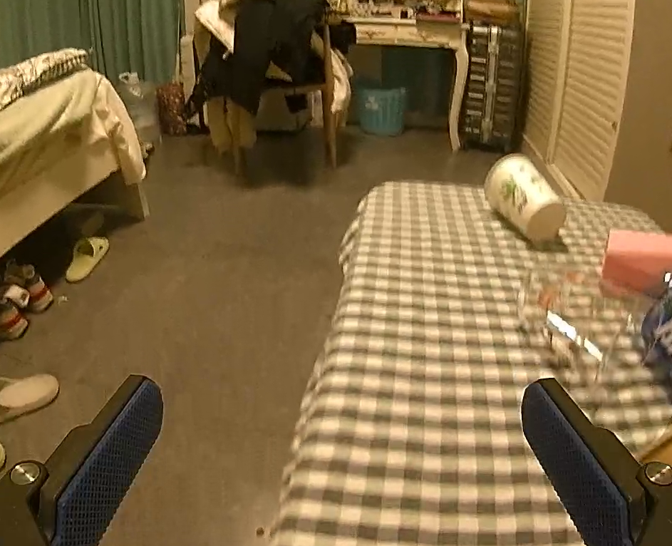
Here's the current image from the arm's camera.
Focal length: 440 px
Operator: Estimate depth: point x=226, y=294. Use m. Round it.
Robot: 1.19 m
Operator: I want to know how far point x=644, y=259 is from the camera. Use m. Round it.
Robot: 0.31 m
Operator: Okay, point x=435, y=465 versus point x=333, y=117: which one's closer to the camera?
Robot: point x=435, y=465
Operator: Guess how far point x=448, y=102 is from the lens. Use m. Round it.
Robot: 2.37 m
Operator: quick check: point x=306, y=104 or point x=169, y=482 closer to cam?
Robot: point x=169, y=482
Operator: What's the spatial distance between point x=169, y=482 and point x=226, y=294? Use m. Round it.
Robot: 0.59 m
